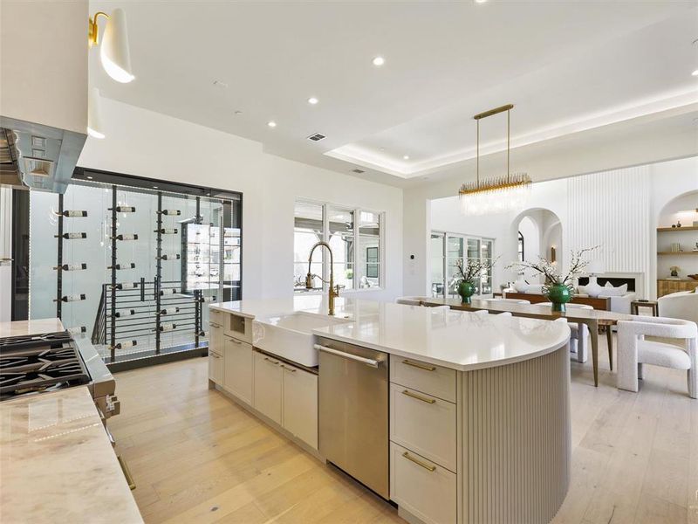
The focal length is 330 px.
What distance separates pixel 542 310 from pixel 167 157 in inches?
196

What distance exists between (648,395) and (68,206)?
620cm

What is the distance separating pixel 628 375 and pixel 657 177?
732 centimetres

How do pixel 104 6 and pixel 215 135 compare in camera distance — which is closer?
pixel 104 6

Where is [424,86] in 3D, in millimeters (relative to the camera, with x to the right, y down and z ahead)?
(779, -1816, 3422)

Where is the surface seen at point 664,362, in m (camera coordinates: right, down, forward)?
(3.00, 0.96, 3.15)

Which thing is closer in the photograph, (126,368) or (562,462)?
(562,462)

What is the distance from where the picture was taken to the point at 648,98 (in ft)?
13.2

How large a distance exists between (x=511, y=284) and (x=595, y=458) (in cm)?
825

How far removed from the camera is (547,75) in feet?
11.6

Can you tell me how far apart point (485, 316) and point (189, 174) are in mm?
3938

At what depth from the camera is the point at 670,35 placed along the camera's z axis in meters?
2.95

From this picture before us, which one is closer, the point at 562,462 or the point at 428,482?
the point at 428,482

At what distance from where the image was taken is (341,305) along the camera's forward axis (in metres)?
3.09

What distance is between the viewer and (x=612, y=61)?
10.9 ft

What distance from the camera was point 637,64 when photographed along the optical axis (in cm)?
336

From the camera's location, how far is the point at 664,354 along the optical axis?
10.4 feet

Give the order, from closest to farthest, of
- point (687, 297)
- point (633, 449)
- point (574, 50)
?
point (633, 449) < point (574, 50) < point (687, 297)

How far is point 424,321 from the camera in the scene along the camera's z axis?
88.1 inches

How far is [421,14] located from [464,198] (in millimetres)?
2916

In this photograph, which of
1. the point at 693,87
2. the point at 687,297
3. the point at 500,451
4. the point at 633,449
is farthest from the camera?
the point at 687,297

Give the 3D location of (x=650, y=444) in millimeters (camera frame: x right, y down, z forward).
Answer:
(2102, 1275, 2311)

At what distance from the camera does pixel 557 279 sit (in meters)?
3.96
